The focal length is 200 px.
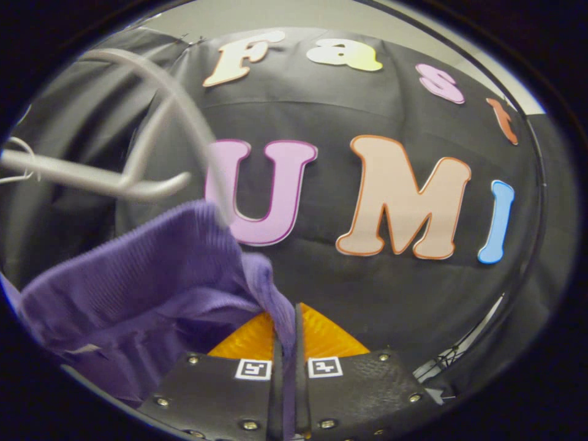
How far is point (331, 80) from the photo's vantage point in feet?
1.330

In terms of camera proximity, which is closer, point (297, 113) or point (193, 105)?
point (297, 113)

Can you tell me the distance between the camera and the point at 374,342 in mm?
459

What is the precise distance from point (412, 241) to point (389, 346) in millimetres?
405

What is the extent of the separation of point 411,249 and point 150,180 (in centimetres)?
80.6

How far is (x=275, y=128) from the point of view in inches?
17.34

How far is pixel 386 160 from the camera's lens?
15.21 inches

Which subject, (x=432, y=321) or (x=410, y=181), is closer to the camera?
(x=410, y=181)

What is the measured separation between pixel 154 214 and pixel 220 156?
28.1 centimetres

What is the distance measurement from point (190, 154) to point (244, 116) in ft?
0.654

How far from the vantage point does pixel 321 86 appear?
410mm

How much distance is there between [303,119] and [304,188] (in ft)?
0.657

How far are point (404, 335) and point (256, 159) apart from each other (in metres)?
0.743

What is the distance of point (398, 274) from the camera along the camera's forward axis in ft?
1.453

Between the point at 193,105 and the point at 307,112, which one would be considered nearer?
the point at 307,112

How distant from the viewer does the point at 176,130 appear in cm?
48.3

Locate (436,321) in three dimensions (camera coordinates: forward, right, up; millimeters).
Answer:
(438, 480, -371)

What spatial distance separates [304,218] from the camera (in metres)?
0.456

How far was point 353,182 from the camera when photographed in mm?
420

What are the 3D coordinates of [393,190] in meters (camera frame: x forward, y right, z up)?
(0.402, 0.227, 0.078)

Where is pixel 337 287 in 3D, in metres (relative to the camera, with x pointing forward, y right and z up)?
(0.464, 0.113, -0.193)
